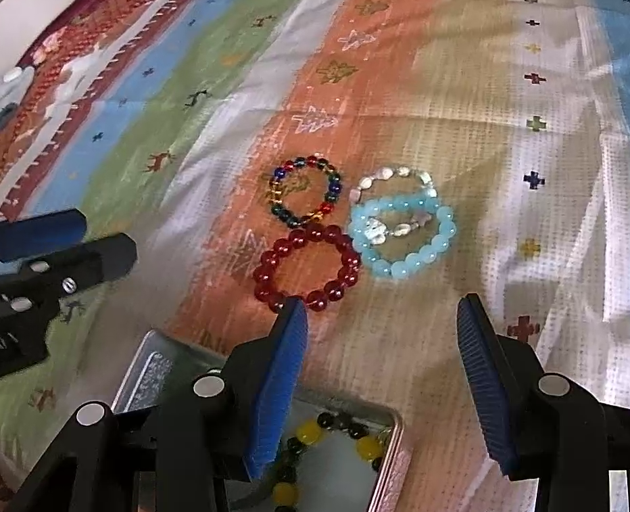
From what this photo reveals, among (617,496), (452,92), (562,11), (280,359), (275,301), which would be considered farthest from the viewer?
(562,11)

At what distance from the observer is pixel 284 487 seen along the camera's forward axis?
0.694 feet

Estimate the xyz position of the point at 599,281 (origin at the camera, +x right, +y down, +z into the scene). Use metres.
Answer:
(0.175, 0.020, 0.216)

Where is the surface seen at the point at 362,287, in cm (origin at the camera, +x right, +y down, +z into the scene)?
(3.0, 2.0, 26.6)

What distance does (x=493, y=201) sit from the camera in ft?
0.869

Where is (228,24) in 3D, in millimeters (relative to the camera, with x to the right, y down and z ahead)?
(-130, -306, 493)

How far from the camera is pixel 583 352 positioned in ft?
0.640

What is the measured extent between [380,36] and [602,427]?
43.0 cm

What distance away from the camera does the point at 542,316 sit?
218 millimetres

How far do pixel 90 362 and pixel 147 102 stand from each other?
30.3cm

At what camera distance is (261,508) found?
20.8 cm

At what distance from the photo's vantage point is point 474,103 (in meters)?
0.312

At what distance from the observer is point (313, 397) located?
196 mm

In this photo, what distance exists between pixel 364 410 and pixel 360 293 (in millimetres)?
107

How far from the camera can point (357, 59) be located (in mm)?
384

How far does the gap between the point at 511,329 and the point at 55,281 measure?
229 millimetres

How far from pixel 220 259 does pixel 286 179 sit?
0.083m

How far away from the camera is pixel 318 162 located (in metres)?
0.327

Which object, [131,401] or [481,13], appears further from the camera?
[481,13]

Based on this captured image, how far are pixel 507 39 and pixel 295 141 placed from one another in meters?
0.240

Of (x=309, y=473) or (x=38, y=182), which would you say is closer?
(x=309, y=473)

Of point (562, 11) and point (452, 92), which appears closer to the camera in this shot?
point (452, 92)

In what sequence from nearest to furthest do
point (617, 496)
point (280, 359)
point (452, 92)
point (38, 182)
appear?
point (280, 359), point (617, 496), point (452, 92), point (38, 182)
